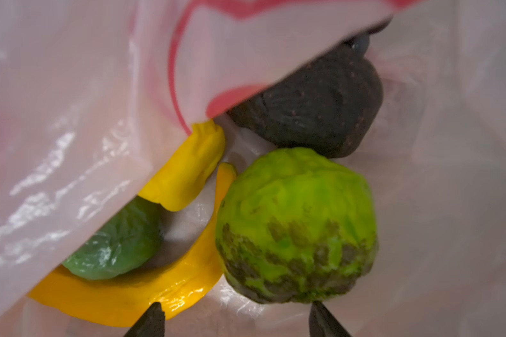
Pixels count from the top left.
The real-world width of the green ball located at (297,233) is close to 65 mm.
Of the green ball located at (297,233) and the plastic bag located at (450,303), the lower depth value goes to the green ball.
